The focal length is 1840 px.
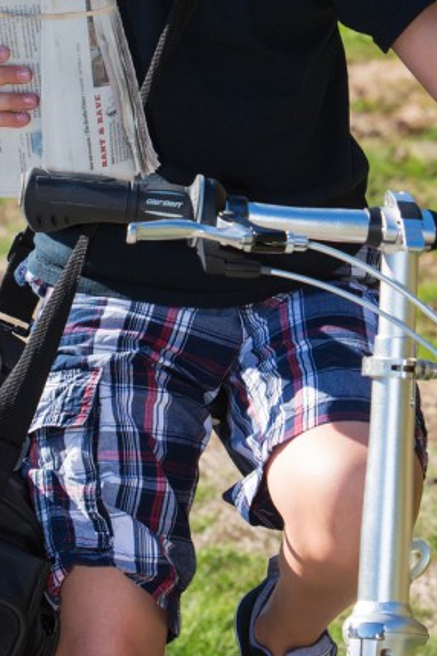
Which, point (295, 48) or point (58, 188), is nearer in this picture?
point (58, 188)

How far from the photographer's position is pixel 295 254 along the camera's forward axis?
99.1 inches

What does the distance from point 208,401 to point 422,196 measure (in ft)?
13.6

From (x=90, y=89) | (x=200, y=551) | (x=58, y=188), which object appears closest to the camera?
(x=58, y=188)

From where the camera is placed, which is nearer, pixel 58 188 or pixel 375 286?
pixel 58 188

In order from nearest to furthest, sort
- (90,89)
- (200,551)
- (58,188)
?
(58,188)
(90,89)
(200,551)

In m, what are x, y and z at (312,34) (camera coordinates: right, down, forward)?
(0.13, -0.41, 2.54)

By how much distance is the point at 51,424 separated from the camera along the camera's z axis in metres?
2.41

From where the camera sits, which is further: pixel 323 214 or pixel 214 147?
pixel 214 147

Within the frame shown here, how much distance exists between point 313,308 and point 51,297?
15.0 inches

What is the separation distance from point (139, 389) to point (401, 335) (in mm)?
651

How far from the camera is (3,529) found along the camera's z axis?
2272mm

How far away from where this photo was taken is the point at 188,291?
8.16 ft

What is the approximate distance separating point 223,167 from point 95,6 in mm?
342

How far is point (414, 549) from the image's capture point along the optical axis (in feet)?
6.79

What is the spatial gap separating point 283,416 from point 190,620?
5.13 feet

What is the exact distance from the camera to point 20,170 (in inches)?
91.7

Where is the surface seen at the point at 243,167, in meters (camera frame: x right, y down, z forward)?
(0.03, -0.22, 2.52)

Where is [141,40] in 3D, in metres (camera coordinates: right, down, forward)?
(-0.11, -0.39, 2.49)

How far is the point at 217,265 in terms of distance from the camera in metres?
1.86

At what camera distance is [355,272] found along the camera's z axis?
8.21ft

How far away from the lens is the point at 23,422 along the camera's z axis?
2243mm

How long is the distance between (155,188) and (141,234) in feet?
0.17
